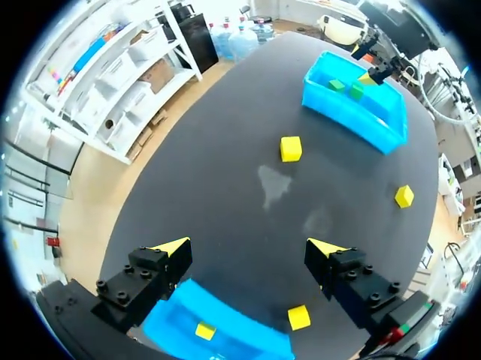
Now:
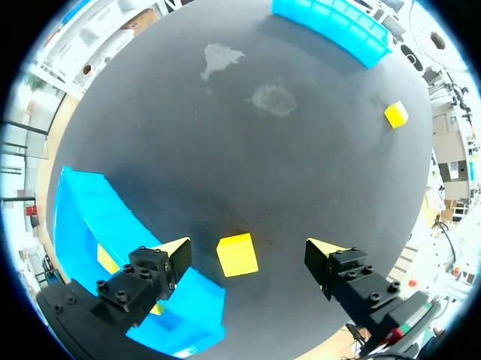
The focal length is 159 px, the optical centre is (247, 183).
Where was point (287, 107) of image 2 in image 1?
[326, 227]
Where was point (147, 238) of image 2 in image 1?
[241, 317]
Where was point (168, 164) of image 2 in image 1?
[251, 274]
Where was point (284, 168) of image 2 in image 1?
hidden
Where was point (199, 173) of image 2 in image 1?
[273, 278]
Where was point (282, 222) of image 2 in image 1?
[322, 295]
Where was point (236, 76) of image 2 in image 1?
[290, 205]
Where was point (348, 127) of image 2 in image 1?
[366, 226]
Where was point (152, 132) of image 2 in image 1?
[233, 252]
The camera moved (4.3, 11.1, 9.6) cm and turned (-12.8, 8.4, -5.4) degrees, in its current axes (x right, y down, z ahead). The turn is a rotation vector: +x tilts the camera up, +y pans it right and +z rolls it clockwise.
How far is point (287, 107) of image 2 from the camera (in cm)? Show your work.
Same point in image 1: (326, 227)
Lens distortion: too large to triangulate
Depth by eye ≈ 15.7 cm
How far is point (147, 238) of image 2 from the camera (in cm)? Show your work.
Same point in image 1: (241, 317)
Lens distortion: too large to triangulate
Depth by eye ≈ 13.1 cm
